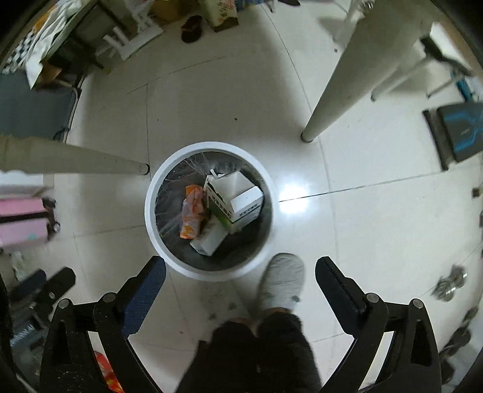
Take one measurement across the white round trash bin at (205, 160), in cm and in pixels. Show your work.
Physical size: about 24.8 cm
Opposite edges: (200, 280), (221, 142)
Apparent size = sqrt((221 - 200)^2 + (280 - 142)^2) = 140 px
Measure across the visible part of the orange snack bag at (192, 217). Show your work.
Physical size: about 11.0 cm
Opposite edges: (191, 239), (195, 184)
Apparent size = sqrt((195 - 191)^2 + (239 - 184)^2) = 55 px
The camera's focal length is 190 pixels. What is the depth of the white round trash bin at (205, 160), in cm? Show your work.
Depth = focal length * physical size / apparent size = 190 * 24.8 / 140 = 33.7 cm
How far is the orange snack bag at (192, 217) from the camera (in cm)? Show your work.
Depth = focal length * physical size / apparent size = 190 * 11.0 / 55 = 38.0 cm
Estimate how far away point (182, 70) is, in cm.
51.3
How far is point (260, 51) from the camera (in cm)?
47.1
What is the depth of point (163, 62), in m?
0.521
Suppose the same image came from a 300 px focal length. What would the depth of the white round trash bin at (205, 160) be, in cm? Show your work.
Depth = focal length * physical size / apparent size = 300 * 24.8 / 140 = 53.1 cm
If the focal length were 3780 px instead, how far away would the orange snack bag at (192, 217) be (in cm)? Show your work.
Depth = focal length * physical size / apparent size = 3780 * 11.0 / 55 = 756.0 cm
